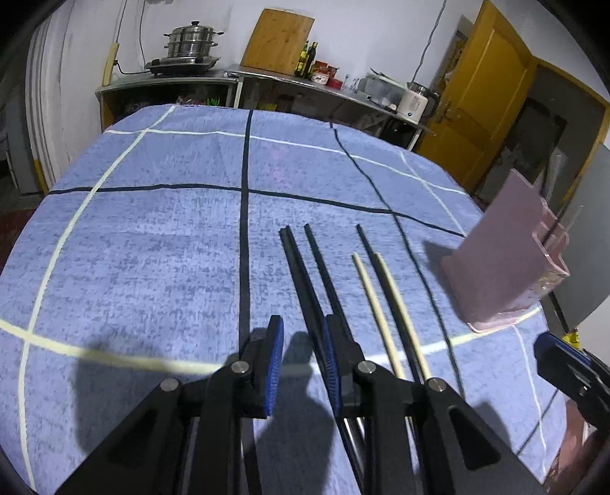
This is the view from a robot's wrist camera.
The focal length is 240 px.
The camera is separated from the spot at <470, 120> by 107.5 cm.
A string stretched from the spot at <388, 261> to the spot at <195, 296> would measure 16.5 cm.
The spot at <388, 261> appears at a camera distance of 20.7 cm.
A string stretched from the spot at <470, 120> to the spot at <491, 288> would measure 166.6 cm.
